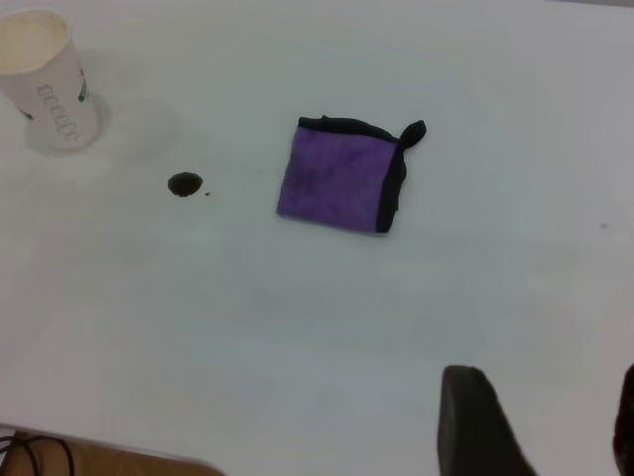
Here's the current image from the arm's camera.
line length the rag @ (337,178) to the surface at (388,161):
5.4 cm
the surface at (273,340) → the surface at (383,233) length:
14.3 cm
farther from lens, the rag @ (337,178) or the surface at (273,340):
the rag @ (337,178)
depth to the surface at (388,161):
58.8 cm
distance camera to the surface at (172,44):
70.8 cm
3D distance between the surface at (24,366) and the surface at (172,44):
39.9 cm
